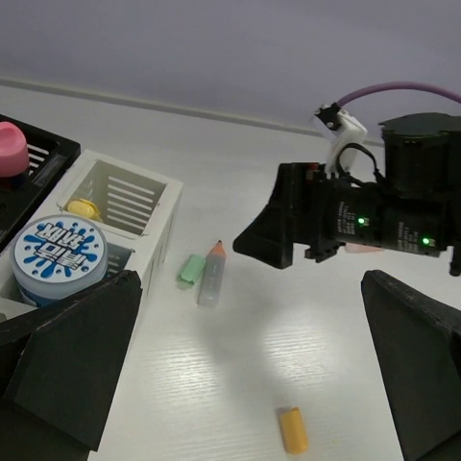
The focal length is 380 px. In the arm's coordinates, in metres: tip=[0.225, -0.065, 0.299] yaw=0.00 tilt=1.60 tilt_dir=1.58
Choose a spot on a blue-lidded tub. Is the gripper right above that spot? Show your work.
Blue-lidded tub: pixel (59, 250)
Going straight down, the gripper lands at: (161, 440)
Offset right in the picture ≈ -0.107 m
Offset up in the picture ≈ 0.085 m
Picture right, in the arm's axes = (cos(yaw), sin(yaw)) = (cos(0.00), sin(0.00)) = (1.000, 0.000)
Picture up, in the arm's axes = (-sin(yaw), cos(yaw)) = (0.000, 1.000)
Move = offset right × picture right + offset up × picture up = -0.107 × (1.000, 0.000) + 0.085 × (0.000, 1.000) = (-0.107, 0.085) m
Target = tip + move = (0.225, -0.065) + (-0.107, 0.085) = (0.118, 0.020) m
Distance to move = √((-0.107)² + 0.085²) = 0.137 m
Lined up (within 0.02 m)? 0.137 ≥ 0.02, so no
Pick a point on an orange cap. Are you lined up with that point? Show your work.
Orange cap: pixel (292, 429)
Going straight down, the gripper lands at: (161, 440)
Offset right in the picture ≈ 0.133 m
Offset up in the picture ≈ 0.015 m
Picture right, in the arm's axes = (cos(yaw), sin(yaw)) = (cos(0.00), sin(0.00)) = (1.000, 0.000)
Picture up, in the arm's axes = (-sin(yaw), cos(yaw)) = (0.000, 1.000)
Move = offset right × picture right + offset up × picture up = 0.133 × (1.000, 0.000) + 0.015 × (0.000, 1.000) = (0.133, 0.015) m
Target = tip + move = (0.225, -0.065) + (0.133, 0.015) = (0.358, -0.050) m
Distance to move = √(0.133² + 0.015²) = 0.134 m
Lined up (within 0.02 m)? 0.134 ≥ 0.02, so no
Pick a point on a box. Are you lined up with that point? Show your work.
Box: pixel (147, 197)
Going straight down, the gripper lands at: (161, 440)
Offset right in the picture ≈ -0.063 m
Offset up in the picture ≈ 0.210 m
Picture right, in the arm's axes = (cos(yaw), sin(yaw)) = (cos(0.00), sin(0.00)) = (1.000, 0.000)
Picture up, in the arm's axes = (-sin(yaw), cos(yaw)) = (0.000, 1.000)
Move = offset right × picture right + offset up × picture up = -0.063 × (1.000, 0.000) + 0.210 × (0.000, 1.000) = (-0.063, 0.210) m
Target = tip + move = (0.225, -0.065) + (-0.063, 0.210) = (0.162, 0.145) m
Distance to move = √((-0.063)² + 0.210²) = 0.219 m
Lined up (within 0.02 m)? 0.219 ≥ 0.02, so no
